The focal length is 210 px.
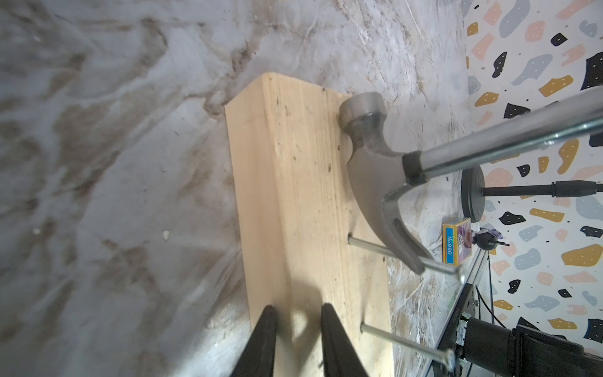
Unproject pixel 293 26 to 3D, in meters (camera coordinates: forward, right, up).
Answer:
(0.140, -0.003, 0.105)

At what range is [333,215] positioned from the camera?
0.10 meters

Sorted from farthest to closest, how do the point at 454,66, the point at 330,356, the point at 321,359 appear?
the point at 454,66 > the point at 321,359 > the point at 330,356

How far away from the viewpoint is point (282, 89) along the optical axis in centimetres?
8.7

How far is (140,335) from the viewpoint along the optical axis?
0.281ft

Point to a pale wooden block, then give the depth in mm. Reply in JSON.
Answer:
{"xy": [294, 195], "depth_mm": 88}

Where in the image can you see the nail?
(368, 246)

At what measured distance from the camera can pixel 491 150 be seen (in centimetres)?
6.9

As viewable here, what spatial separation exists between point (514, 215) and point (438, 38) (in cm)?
44.6

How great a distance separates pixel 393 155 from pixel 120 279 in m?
0.12

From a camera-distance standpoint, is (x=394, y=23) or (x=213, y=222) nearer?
(x=213, y=222)

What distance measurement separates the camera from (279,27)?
0.13m

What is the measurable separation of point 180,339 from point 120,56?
0.372 ft

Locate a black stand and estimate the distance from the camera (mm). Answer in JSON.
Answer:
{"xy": [473, 192], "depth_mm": 396}

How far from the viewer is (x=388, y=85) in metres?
0.22

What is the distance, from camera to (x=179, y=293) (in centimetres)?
9.5

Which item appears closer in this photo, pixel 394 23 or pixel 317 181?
pixel 317 181

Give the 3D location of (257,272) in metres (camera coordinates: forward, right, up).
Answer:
(0.103, -0.019, -0.035)

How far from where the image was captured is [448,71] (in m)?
0.36

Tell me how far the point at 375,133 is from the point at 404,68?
20.8 centimetres
